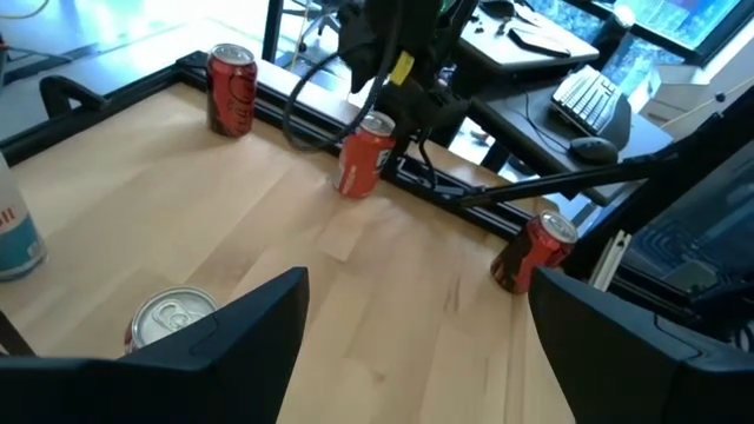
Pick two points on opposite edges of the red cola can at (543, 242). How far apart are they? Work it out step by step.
Physical size ≈ 12.8 cm
Edge pixels: (501, 285), (567, 219)
Size in pixels = sqrt((567 - 501)^2 + (285 - 219)^2) = 93 px
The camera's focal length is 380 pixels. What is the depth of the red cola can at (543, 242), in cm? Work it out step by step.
Distance from the camera = focal length * physical size / size in pixels = 380 * 12.8 / 93 = 52.3 cm
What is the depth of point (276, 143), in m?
0.608
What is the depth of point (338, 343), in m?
0.418
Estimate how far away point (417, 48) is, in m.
0.371
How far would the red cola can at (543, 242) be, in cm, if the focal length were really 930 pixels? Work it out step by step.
Distance from the camera = focal length * physical size / size in pixels = 930 * 12.8 / 93 = 128.0 cm
